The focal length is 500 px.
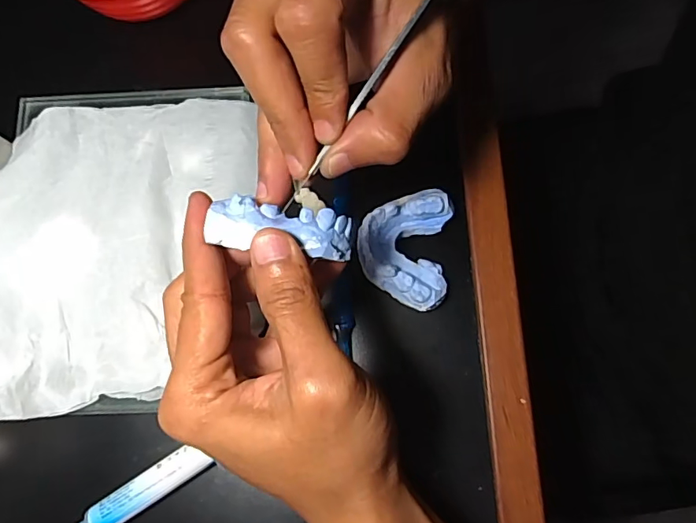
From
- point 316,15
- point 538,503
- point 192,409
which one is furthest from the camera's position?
point 538,503

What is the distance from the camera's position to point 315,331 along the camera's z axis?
17.6cm

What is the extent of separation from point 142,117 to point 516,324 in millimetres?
260

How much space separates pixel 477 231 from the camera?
0.30 meters

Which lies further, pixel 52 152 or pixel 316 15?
pixel 52 152

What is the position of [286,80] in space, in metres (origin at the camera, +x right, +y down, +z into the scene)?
(-0.022, -0.066, 0.181)

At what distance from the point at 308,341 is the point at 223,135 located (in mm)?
182

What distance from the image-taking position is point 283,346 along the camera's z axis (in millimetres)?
175

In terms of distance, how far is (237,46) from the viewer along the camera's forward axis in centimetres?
17.3

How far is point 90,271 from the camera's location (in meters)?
0.29

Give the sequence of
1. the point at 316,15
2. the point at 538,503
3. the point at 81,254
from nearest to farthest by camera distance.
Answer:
1. the point at 316,15
2. the point at 538,503
3. the point at 81,254

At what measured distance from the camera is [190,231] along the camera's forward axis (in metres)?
0.20

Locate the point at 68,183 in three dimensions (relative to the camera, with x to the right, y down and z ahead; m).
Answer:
(-0.169, -0.047, 0.301)

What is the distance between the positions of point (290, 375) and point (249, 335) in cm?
6.6

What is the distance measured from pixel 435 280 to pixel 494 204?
0.06 meters

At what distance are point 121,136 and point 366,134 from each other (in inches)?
7.75

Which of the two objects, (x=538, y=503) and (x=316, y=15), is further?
(x=538, y=503)

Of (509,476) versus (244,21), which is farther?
(509,476)

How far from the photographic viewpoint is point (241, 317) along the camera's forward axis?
23.1 centimetres

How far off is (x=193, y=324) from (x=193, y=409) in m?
0.03

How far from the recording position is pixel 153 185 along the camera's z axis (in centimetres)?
29.3

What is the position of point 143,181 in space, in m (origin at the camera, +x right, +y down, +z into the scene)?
(-0.120, -0.047, 0.293)

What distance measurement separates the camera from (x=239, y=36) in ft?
0.56
